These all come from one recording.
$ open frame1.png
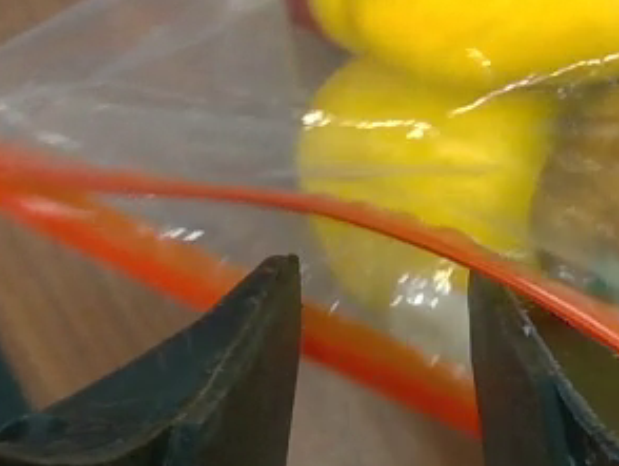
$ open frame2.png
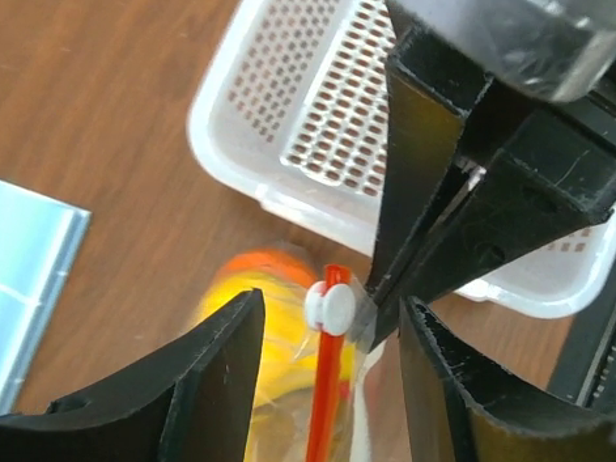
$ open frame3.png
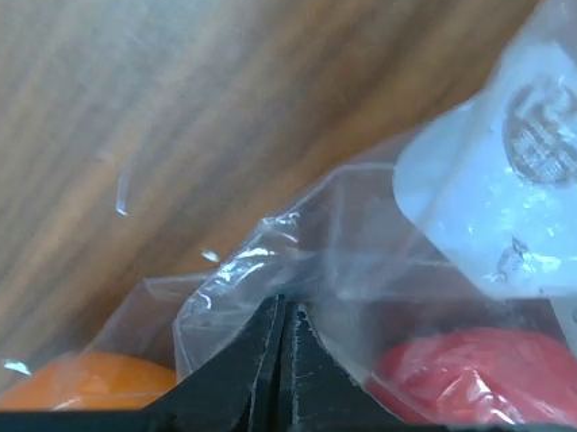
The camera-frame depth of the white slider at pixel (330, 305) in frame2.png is 15.4 centimeters.
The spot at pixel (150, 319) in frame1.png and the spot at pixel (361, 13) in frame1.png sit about 14.3 centimeters from each other.
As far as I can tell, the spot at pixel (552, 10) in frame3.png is 9.9 centimeters from the camera.
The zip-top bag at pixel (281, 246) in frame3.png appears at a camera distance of 13.7 centimeters.
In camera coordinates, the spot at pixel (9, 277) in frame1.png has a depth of 28.2 centimeters.
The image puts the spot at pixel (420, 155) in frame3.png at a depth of 11.8 centimeters.
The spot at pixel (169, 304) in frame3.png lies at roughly 15.3 centimeters from the camera.
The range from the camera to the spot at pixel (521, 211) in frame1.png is 16.7 centimeters.
